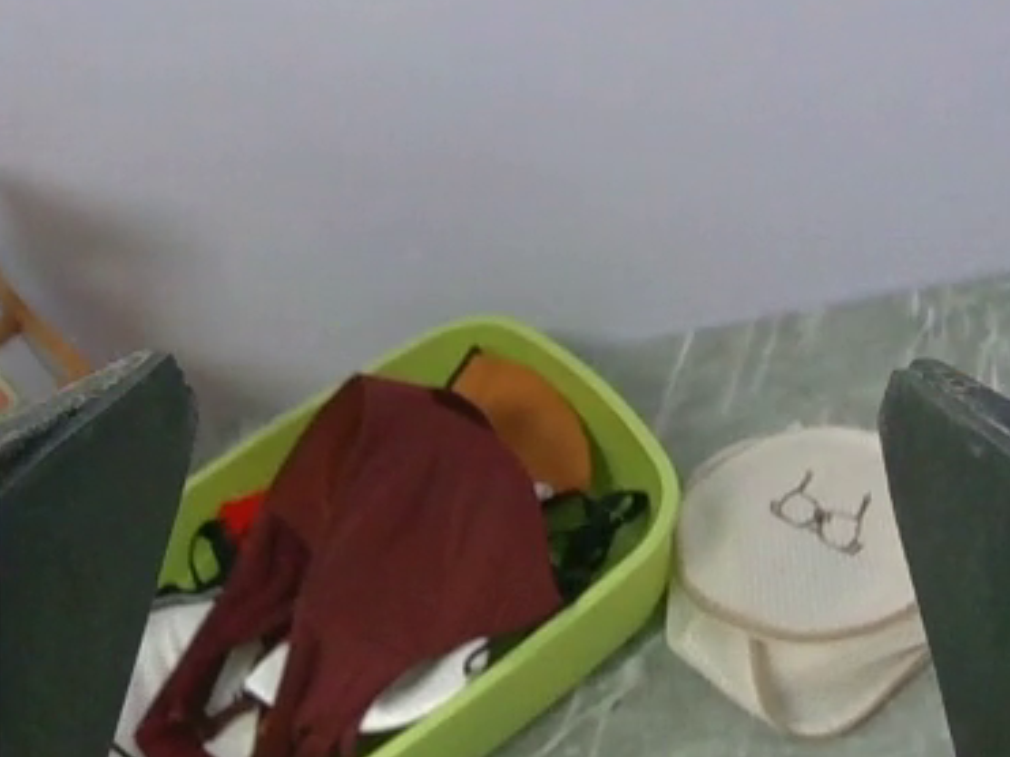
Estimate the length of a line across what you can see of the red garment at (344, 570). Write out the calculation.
Real size ≈ 25.6 cm
Edge pixels: (148, 709), (514, 452)
Size in pixels = √((514 - 148)² + (709 - 452)²) = 447 px
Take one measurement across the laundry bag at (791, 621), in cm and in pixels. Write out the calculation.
Real size ≈ 17.6 cm
Edge pixels: (749, 442), (819, 736)
Size in pixels = √((819 - 749)² + (736 - 442)²) = 302 px
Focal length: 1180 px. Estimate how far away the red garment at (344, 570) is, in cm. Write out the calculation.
Distance = focal length × real size / size in pixels = 1180 × 25.6 / 447 = 67.6 cm
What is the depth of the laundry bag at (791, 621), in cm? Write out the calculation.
Distance = focal length × real size / size in pixels = 1180 × 17.6 / 302 = 68.8 cm
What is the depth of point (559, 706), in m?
0.657
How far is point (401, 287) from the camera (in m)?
0.868
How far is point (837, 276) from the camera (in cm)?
83.5
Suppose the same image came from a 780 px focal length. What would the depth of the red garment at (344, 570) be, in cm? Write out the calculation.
Distance = focal length × real size / size in pixels = 780 × 25.6 / 447 = 44.7 cm
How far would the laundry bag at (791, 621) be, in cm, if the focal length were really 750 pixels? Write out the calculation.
Distance = focal length × real size / size in pixels = 750 × 17.6 / 302 = 43.7 cm
